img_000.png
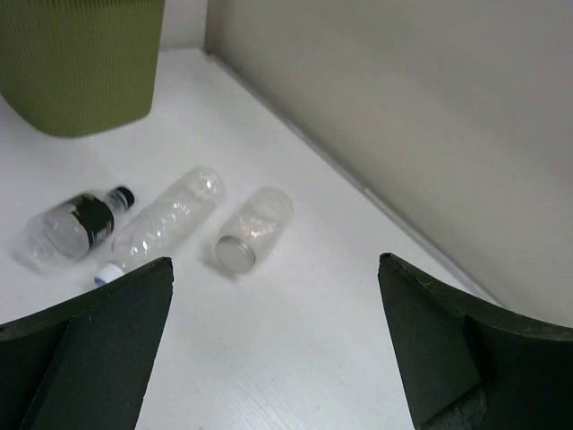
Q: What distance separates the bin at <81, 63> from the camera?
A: approximately 45.8 centimetres
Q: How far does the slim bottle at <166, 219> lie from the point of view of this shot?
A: approximately 44.4 centimetres
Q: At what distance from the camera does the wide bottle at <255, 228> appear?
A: approximately 45.7 centimetres
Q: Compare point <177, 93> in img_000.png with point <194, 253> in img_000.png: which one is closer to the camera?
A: point <194, 253> in img_000.png
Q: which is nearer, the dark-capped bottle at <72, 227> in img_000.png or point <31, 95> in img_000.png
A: the dark-capped bottle at <72, 227> in img_000.png
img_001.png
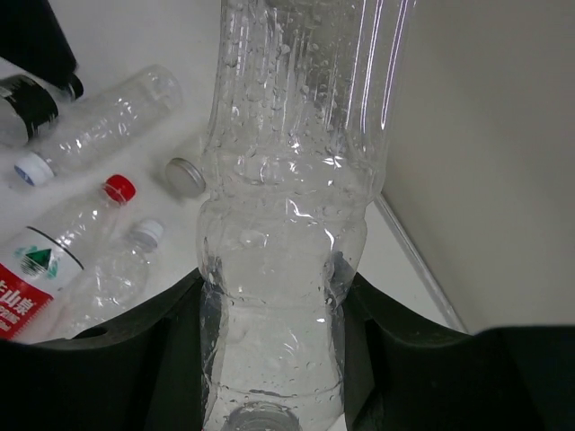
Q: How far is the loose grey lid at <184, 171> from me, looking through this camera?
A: approximately 41.7 centimetres
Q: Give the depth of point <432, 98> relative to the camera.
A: approximately 56.0 centimetres
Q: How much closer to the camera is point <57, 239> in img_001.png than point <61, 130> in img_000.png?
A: 19.7 centimetres
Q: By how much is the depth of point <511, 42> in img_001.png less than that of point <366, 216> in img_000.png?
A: 17.6 centimetres
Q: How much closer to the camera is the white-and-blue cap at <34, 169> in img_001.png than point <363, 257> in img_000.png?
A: 21.5 centimetres
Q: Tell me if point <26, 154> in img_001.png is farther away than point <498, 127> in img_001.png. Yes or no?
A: no
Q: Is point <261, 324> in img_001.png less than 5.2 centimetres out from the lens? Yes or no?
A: no
